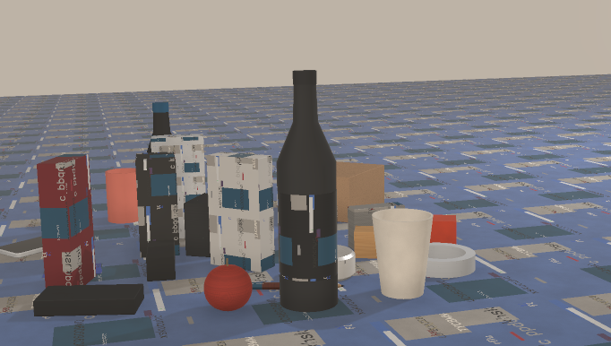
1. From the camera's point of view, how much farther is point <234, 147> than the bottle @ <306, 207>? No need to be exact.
about 1.54 meters
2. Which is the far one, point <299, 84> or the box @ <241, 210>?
the box @ <241, 210>
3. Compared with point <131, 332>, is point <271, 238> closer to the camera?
no
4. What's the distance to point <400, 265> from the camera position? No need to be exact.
about 0.99 meters
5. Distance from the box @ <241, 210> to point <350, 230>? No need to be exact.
about 0.21 meters
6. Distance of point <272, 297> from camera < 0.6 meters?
no
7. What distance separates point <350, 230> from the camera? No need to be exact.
about 1.25 meters
